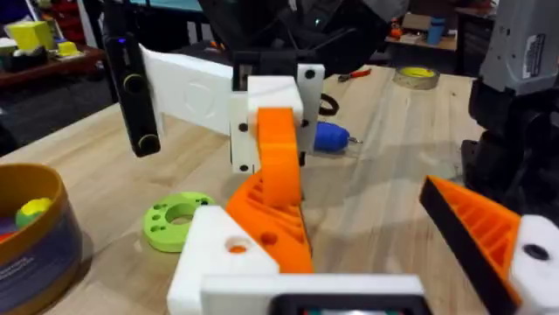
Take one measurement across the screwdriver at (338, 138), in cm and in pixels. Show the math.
True span ≈ 4.1 cm
Edge pixels: (336, 152), (340, 127)
Apparent span = √((340 - 336)² + (152 - 127)²) = 25 px
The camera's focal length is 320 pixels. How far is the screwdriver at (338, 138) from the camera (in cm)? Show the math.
Distance = focal length · true span / apparent span = 320 · 4.1 / 25 = 52.5 cm
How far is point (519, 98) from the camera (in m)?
0.358
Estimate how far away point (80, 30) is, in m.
3.366
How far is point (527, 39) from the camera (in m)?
0.323
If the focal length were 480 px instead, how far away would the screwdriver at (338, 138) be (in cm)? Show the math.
Distance = focal length · true span / apparent span = 480 · 4.1 / 25 = 78.7 cm
